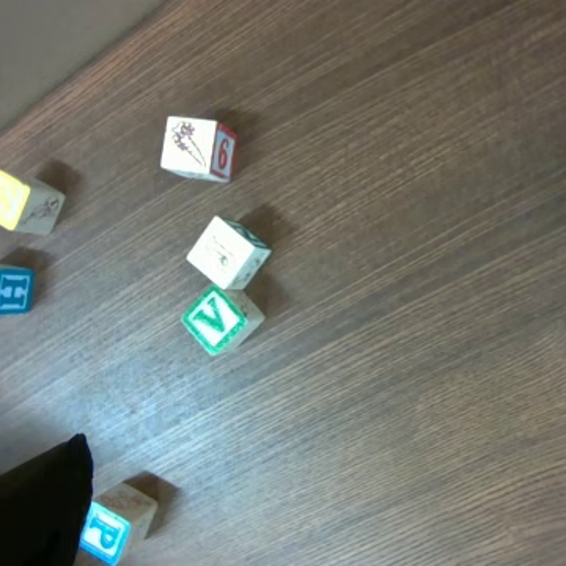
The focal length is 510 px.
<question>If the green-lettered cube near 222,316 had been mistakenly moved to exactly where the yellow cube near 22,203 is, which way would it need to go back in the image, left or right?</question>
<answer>right</answer>
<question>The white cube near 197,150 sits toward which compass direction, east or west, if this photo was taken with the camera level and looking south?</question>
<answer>east</answer>
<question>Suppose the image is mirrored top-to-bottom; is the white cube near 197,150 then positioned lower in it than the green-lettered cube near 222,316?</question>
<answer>yes</answer>
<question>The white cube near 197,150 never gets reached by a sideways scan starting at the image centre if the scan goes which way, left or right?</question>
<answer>right</answer>
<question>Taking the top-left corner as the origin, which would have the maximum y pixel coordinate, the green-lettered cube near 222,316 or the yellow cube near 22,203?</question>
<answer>the green-lettered cube</answer>
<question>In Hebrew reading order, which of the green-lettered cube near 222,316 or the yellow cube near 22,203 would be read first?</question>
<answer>the green-lettered cube</answer>
